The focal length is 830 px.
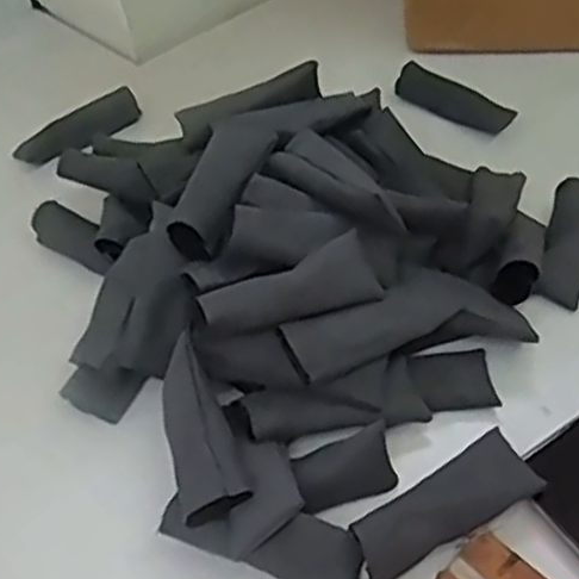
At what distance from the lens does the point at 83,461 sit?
50.3cm

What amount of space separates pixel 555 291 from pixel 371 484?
18.9 centimetres

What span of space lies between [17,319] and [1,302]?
2.5 cm

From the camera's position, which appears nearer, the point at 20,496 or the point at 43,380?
the point at 20,496

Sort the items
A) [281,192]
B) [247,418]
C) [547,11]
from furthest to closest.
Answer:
[547,11] → [281,192] → [247,418]

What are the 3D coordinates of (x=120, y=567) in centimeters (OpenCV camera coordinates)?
(-8.8, 14.7, 45.7)

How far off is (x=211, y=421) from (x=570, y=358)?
0.228m

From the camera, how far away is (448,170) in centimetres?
61.9

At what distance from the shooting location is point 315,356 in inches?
17.80

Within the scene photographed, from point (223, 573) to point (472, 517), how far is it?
134 mm

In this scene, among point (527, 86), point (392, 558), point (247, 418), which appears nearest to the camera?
point (392, 558)

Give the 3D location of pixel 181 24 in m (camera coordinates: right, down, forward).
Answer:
(-0.103, -0.257, 0.806)

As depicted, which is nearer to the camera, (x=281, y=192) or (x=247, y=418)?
(x=247, y=418)

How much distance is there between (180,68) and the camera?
2.469ft

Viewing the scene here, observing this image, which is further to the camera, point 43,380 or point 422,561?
point 43,380

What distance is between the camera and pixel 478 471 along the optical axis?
0.447m

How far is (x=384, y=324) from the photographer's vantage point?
1.544 ft

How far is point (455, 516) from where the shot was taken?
0.437 metres

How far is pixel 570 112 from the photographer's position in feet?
2.130

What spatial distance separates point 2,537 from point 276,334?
186 mm

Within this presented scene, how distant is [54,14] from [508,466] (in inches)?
26.56

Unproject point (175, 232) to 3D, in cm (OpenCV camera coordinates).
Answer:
(-6.7, -3.4, 49.9)

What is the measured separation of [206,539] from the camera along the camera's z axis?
17.14 inches
